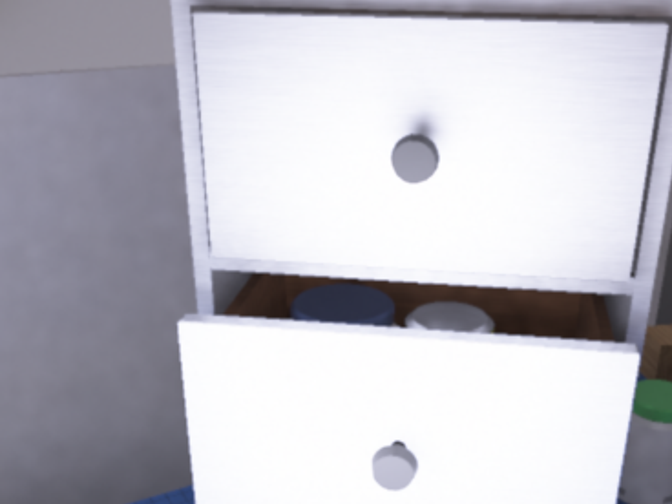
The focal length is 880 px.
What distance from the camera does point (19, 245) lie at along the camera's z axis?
3.563ft

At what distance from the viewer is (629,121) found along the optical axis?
0.483 m

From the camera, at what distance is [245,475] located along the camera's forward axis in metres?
0.527

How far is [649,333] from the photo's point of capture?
3.550ft
